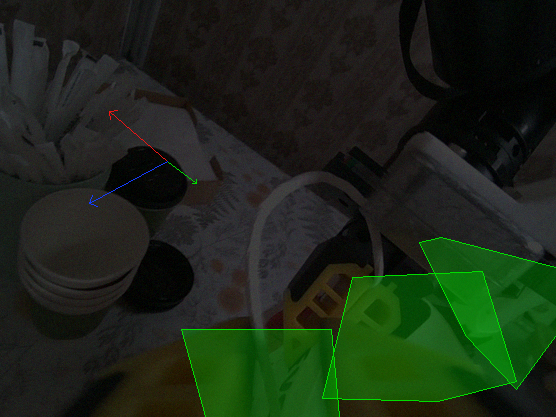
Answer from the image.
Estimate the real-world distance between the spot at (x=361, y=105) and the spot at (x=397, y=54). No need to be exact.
About 11 centimeters.

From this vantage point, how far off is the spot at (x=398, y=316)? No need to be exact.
About 15 centimeters.

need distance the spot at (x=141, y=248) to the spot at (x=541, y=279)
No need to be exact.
About 27 centimeters.

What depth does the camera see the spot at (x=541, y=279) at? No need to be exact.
About 9 centimeters.

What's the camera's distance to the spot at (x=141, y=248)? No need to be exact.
About 28 centimeters.

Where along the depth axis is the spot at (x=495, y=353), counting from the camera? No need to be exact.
About 64 centimeters.

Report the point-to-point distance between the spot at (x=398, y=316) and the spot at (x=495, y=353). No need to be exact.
About 65 centimeters.

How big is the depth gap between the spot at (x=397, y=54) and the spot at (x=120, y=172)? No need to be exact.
About 25 centimeters.

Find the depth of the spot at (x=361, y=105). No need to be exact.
About 68 centimeters.

